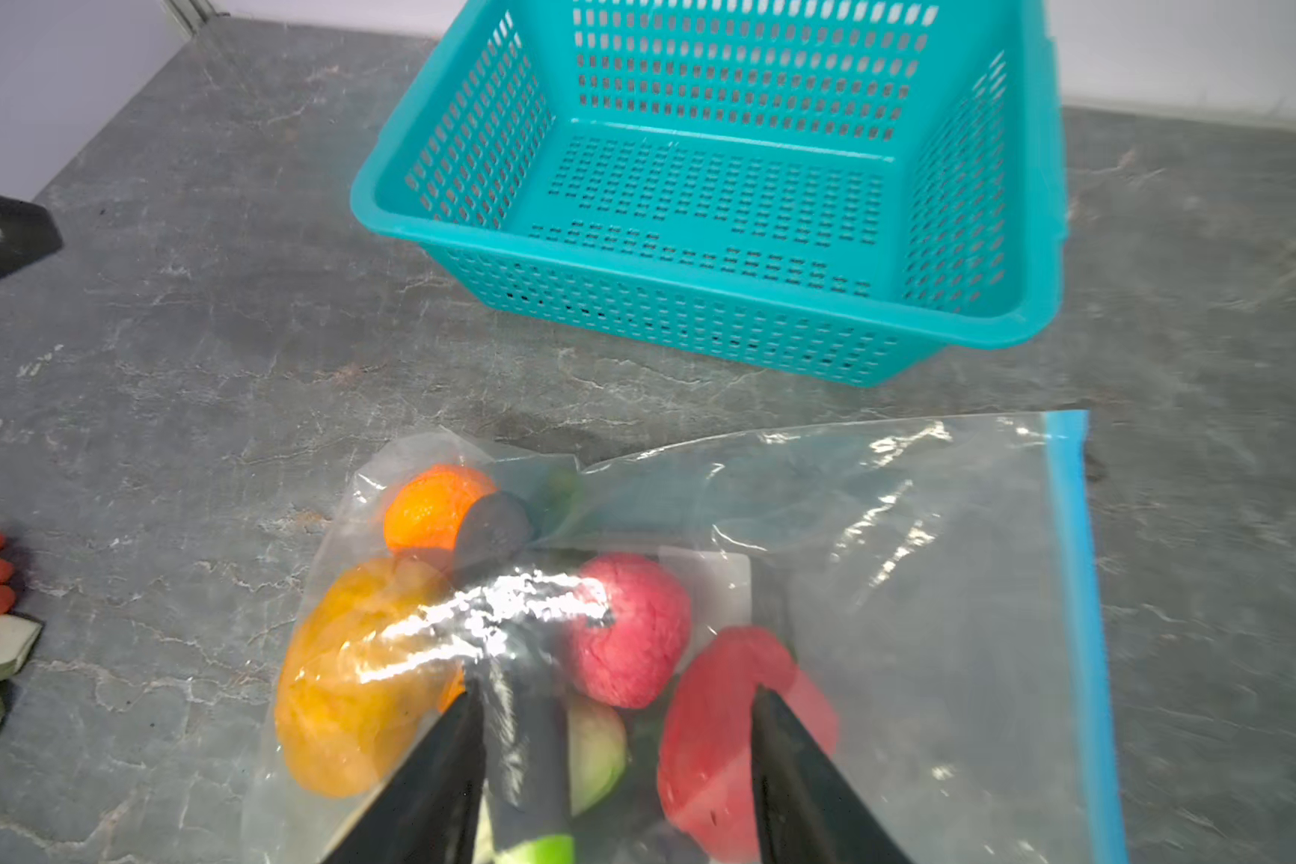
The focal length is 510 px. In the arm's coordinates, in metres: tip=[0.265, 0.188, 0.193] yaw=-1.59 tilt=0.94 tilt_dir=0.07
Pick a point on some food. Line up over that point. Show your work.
Food: pixel (626, 649)
Where the gripper would land: (648, 710)
Error right in the picture: about -0.007 m
Error up in the picture: about 0.022 m
Picture right, in the arm's axes = (cos(yaw), sin(yaw)) = (cos(-1.59), sin(-1.59)) = (-0.019, -1.000)
Picture up, in the arm's axes = (-sin(yaw), cos(yaw)) = (1.000, -0.019)
Move = error right * picture right + error up * picture up = -0.007 * (-0.019, -1.000) + 0.022 * (1.000, -0.019) = (0.022, 0.007) m
Target = tip + move = (0.265, 0.188) + (0.022, 0.007) = (0.287, 0.195) m
Length of the move = sqrt(0.022^2 + 0.007^2) = 0.023 m
Already lined up (within 0.02 m)? 0.023 >= 0.02, so no
